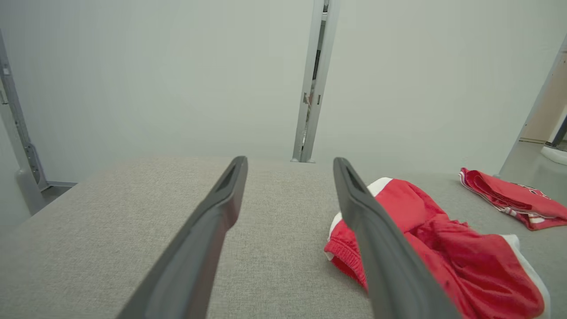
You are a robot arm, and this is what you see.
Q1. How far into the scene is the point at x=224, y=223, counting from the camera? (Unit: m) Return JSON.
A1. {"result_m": 0.078}

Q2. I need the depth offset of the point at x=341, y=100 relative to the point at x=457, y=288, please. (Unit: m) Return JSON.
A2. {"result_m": 0.595}

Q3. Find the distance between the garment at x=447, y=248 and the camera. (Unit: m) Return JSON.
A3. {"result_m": 0.258}

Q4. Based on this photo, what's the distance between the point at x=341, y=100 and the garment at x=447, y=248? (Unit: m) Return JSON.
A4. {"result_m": 0.635}

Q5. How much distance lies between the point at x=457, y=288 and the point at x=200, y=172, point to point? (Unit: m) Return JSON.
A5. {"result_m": 0.435}

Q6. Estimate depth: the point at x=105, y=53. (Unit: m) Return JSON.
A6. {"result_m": 0.682}

